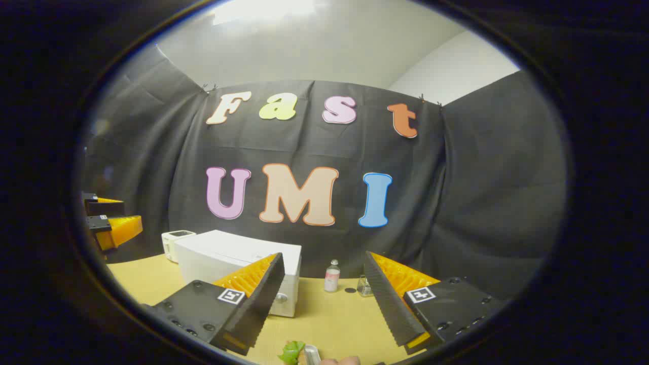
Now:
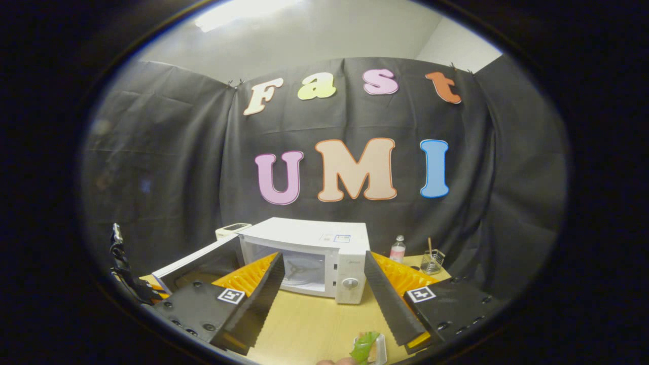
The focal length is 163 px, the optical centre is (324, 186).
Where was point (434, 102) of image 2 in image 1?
[388, 135]
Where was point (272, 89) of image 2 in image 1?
[238, 102]
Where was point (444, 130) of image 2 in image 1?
[392, 164]
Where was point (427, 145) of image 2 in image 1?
[370, 178]
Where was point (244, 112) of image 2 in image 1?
[207, 121]
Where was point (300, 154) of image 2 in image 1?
[248, 173]
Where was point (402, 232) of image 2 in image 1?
[336, 257]
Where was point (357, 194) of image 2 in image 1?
[296, 218]
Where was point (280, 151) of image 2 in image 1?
[231, 167]
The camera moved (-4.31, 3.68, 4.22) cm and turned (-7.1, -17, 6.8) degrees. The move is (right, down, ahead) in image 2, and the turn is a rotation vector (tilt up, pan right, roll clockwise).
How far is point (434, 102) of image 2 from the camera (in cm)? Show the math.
Match in image 1: (388, 135)
Lens distortion: too large to triangulate
Depth ≈ 59.5 cm
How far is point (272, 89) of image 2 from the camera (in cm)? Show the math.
Match in image 1: (238, 102)
Lens distortion: too large to triangulate
Depth ≈ 82.1 cm
